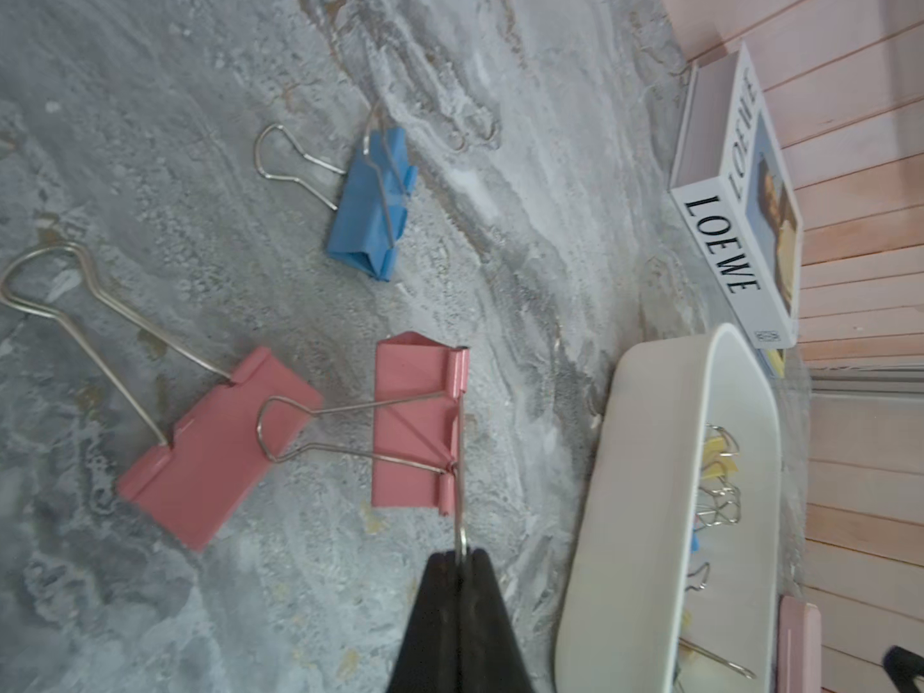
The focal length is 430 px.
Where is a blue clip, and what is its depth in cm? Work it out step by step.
Location: (372, 210)
Edge pixels: (259, 174), (406, 207)
Size in the image = sqrt((406 - 259)^2 + (207 - 174)^2) = 151 px
Actual size: about 5.2 cm
Depth = focal length * actual size / size in the image = 430 * 5.2 / 151 = 14.8 cm
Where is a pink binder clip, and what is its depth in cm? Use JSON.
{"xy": [189, 482], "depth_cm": 11.7}
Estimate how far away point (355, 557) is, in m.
0.161
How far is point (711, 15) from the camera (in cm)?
42.2
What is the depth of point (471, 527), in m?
0.200
